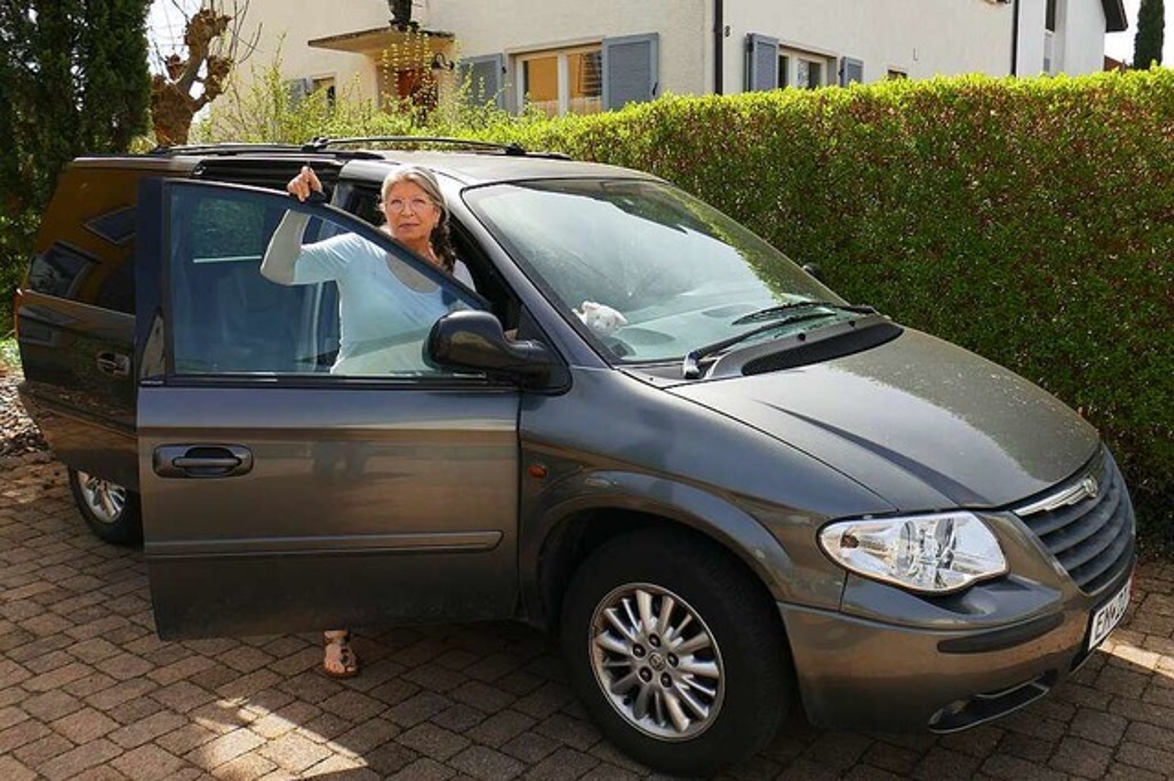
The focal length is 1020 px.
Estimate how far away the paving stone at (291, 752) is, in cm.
333.0
